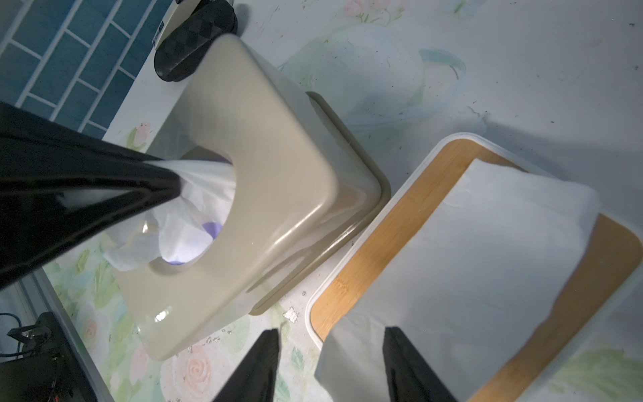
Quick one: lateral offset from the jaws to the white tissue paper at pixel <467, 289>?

Right by 6.4 centimetres.

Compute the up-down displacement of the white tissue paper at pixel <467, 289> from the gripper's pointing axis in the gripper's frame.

Up by 1.1 centimetres.

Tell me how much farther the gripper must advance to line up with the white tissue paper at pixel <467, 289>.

1.4 centimetres.

